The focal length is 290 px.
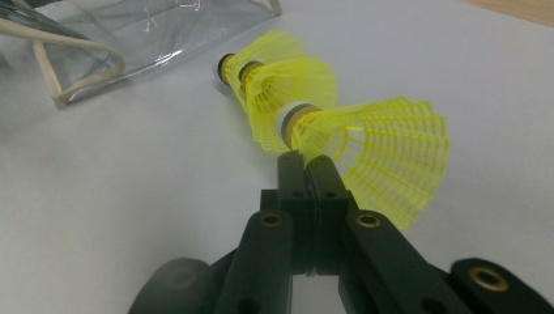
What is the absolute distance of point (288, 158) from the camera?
111 mm

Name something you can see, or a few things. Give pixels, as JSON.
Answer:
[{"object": "yellow plastic mesh shuttlecock", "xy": [366, 151]}]

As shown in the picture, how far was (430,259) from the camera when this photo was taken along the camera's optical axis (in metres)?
0.146

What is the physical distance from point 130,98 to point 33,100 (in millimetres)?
102

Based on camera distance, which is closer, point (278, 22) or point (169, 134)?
point (169, 134)

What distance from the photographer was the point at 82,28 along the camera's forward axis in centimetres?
35.6

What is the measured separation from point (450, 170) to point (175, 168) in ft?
0.595

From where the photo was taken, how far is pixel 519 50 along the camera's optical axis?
239 millimetres

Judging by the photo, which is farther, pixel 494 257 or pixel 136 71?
pixel 136 71

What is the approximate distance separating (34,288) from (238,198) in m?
0.123

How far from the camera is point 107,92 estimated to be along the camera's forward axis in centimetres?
26.5

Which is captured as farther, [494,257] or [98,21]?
[98,21]

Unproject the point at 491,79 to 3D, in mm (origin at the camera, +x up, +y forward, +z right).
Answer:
(61, 222, 170)

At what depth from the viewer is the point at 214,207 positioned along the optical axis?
178 mm

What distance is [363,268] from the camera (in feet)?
0.197

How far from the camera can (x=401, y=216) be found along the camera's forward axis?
0.153 metres

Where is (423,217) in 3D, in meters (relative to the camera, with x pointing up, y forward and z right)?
(-0.035, 0.160, 0.083)

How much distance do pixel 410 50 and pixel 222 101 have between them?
0.573 feet
